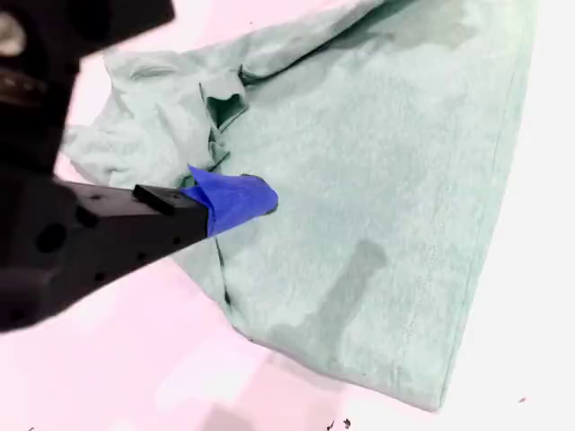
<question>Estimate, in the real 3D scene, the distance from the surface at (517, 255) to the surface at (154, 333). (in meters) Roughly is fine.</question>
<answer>Roughly 0.17 m.</answer>
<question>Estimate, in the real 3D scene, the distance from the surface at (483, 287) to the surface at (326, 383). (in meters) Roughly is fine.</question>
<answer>Roughly 0.07 m.</answer>
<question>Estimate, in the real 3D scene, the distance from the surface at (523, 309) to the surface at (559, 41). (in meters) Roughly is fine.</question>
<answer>Roughly 0.12 m.</answer>
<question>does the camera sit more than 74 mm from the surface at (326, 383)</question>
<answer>Yep.</answer>
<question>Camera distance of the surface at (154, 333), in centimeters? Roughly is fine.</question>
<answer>Roughly 19 cm.</answer>
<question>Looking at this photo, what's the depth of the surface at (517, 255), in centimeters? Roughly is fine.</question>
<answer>Roughly 14 cm.</answer>
